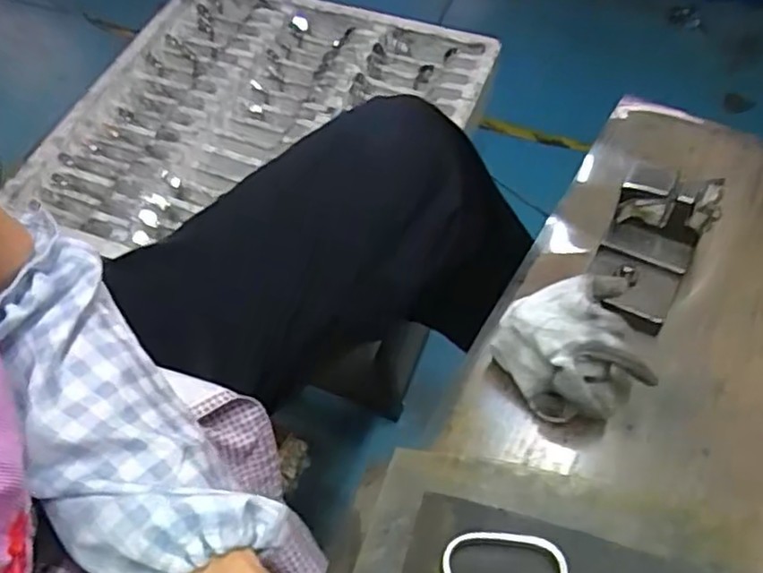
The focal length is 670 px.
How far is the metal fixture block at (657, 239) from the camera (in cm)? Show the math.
Edges: (722, 177), (639, 331)
Physical size ≈ 12.5 cm
Size in the image = √((722 - 639)² + (331 - 177)²) = 175 px
Depth = focal length × physical size / size in the image = 670 × 12.5 / 175 = 47.9 cm
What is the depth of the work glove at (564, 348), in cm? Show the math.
Edges: (494, 361), (625, 320)
Physical size ≈ 9.0 cm
Size in the image = √((625 - 494)² + (361 - 320)²) = 137 px
Depth = focal length × physical size / size in the image = 670 × 9.0 / 137 = 44.0 cm
